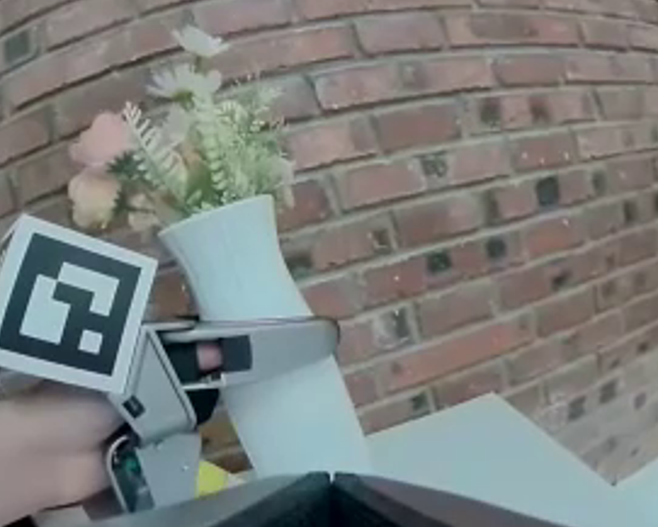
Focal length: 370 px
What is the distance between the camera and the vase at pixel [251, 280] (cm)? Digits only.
21.5
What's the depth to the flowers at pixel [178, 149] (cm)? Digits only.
19.7
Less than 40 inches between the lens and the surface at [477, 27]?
Yes.
